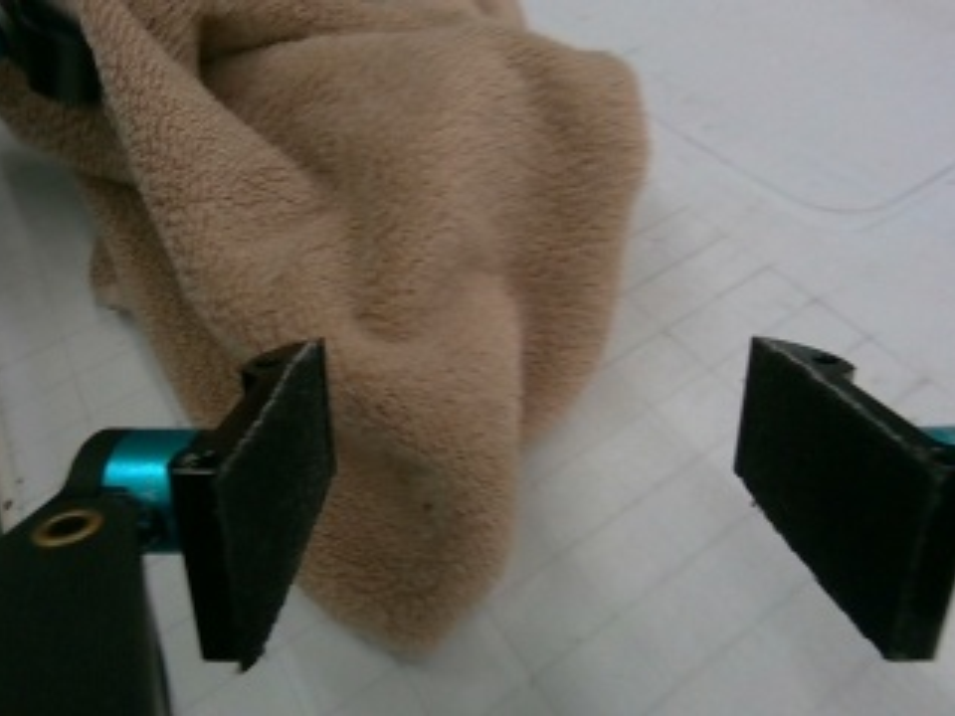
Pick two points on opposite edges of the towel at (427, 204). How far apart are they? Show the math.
Real span ≈ 15.2 cm
Edge pixels: (171, 381), (625, 68)
Apparent span = √((625 - 171)² + (381 - 68)²) = 551 px
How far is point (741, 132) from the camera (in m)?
0.265
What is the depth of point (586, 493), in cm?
17.2
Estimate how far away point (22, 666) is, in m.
0.046
